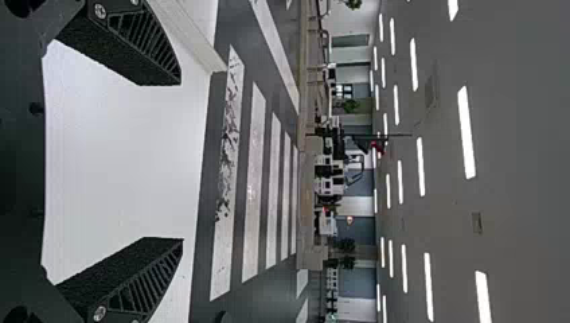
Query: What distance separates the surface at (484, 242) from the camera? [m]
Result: 3.46 m
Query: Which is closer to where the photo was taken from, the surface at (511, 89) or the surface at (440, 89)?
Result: the surface at (511, 89)
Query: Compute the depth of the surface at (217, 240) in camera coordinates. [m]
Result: 2.45 m
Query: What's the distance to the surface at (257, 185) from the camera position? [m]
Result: 3.60 m
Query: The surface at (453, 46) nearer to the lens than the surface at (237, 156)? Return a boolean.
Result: false
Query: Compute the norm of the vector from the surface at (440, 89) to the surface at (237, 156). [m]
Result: 4.00 m
